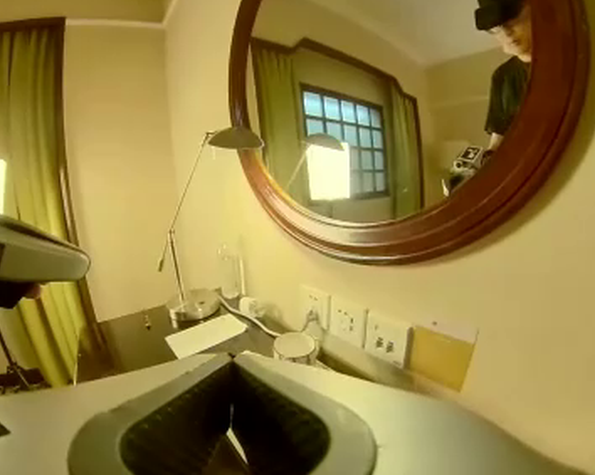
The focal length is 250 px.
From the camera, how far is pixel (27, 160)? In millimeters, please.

Roughly 778 mm.

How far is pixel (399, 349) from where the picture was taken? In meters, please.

Roughly 0.453 m.

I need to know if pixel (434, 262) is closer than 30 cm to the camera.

No.

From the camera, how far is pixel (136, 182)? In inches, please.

Roughly 45.0 in.

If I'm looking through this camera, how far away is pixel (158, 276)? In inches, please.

Roughly 50.9 in.

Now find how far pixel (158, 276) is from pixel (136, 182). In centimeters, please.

Roughly 55.5 cm.

